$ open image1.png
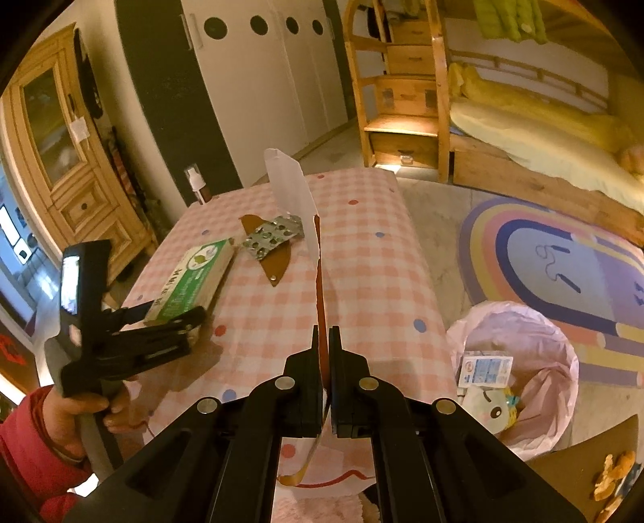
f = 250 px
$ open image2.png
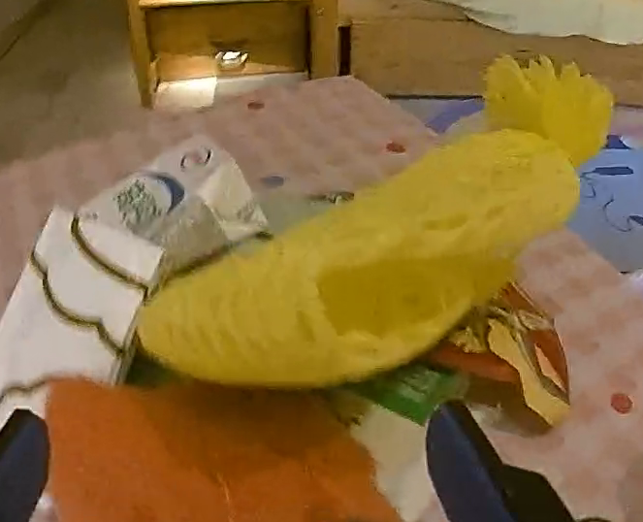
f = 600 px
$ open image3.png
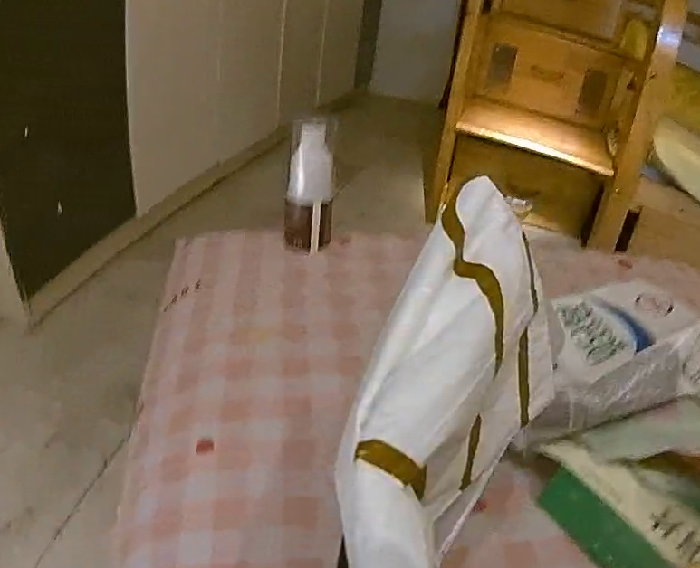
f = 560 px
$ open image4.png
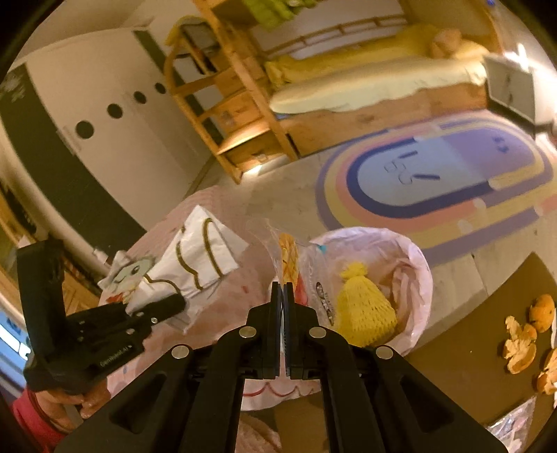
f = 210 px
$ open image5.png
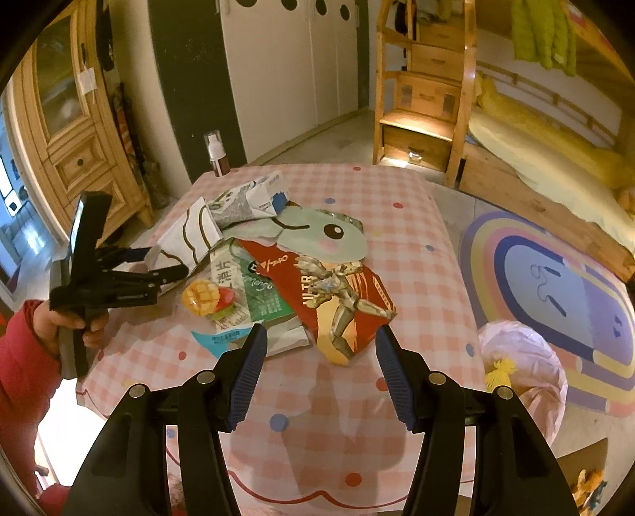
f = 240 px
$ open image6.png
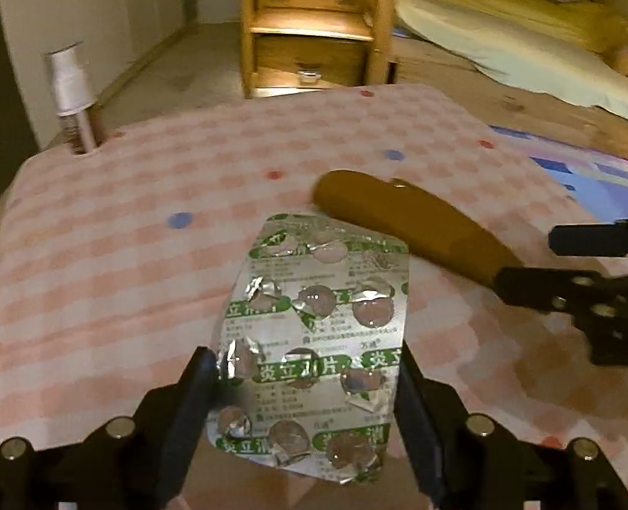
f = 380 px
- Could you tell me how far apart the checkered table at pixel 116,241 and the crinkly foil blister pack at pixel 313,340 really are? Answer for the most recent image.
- About 5.8 in apart.
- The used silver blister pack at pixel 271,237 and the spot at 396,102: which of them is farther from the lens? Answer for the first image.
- The spot at 396,102 is further away.
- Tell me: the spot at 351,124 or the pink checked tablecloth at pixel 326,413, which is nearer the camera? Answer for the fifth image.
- I'd say the pink checked tablecloth at pixel 326,413.
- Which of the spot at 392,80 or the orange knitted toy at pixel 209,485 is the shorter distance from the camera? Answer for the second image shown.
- The nearer one is the orange knitted toy at pixel 209,485.
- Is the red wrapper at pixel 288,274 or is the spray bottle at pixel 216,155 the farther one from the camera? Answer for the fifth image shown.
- Farther: the spray bottle
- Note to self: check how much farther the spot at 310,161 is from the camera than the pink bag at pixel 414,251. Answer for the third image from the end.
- Estimated 36.7 in.
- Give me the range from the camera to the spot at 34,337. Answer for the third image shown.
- Approximately 37.9 in.
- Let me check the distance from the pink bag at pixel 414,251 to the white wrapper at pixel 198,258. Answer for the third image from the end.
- It's about 12.3 in.
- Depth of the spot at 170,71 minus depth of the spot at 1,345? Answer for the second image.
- Roughly 50.1 in.
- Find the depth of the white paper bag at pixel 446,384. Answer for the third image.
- 3.9 in, roughly.
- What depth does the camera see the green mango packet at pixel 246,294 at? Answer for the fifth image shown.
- Around 8.4 in.
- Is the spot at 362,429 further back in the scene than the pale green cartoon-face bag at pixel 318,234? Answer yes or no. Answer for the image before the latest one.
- no
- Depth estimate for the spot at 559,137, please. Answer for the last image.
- I'd say 50.0 in.
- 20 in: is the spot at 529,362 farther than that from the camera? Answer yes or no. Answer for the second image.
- no
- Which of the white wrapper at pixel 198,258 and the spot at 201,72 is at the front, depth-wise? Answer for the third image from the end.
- The nearer one is the white wrapper at pixel 198,258.
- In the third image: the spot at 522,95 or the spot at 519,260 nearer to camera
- Should be the spot at 519,260.
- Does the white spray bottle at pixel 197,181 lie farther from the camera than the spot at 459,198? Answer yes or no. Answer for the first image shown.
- no
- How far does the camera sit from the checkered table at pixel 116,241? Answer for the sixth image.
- It's 7.9 in away.
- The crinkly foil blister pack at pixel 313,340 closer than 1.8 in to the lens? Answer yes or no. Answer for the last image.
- no
